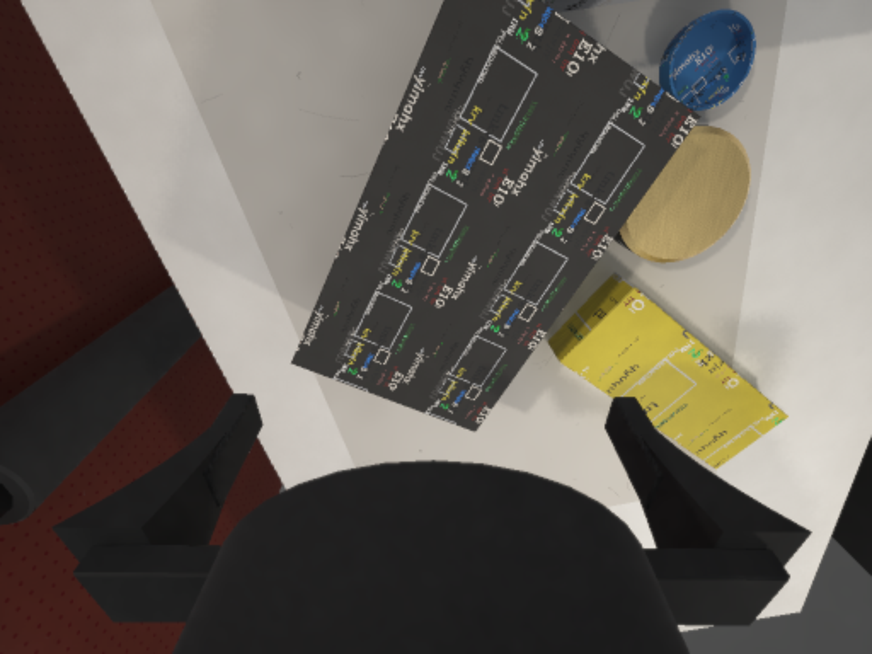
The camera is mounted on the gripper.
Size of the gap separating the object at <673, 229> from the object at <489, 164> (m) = 0.006
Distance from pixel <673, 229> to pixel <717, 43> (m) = 0.110
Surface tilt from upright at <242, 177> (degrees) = 90
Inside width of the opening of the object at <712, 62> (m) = 0.047
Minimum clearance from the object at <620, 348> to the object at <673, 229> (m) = 0.020
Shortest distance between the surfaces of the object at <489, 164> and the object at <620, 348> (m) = 0.047
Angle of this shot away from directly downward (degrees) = 28
